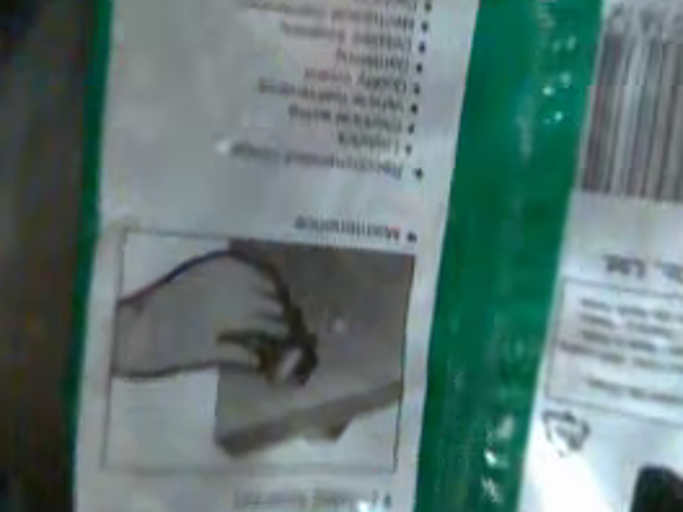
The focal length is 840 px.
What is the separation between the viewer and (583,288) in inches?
5.56

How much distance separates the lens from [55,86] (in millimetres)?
153

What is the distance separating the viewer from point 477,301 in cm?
14.1

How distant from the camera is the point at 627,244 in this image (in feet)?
0.463

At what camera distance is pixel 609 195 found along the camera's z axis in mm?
141

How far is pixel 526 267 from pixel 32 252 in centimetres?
9.1

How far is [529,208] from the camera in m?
0.140

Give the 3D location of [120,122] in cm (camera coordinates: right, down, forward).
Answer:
(-3.7, -2.2, 13.9)

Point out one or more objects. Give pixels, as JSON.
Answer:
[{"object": "green-and-white plastic packet", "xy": [358, 143]}]

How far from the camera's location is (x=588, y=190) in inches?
5.53

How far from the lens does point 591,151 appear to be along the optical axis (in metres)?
0.140

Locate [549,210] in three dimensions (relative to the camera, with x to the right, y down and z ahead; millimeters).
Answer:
(35, -8, 141)
